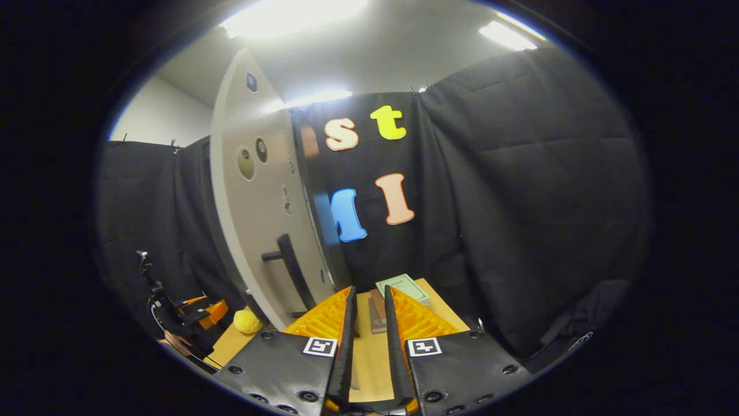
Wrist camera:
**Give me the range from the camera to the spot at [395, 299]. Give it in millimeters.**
111 mm

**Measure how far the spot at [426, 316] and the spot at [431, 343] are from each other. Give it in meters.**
0.030 m

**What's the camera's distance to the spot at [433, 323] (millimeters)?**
77 mm

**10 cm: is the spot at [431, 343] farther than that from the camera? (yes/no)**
no

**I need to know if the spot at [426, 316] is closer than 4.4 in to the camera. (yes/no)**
yes

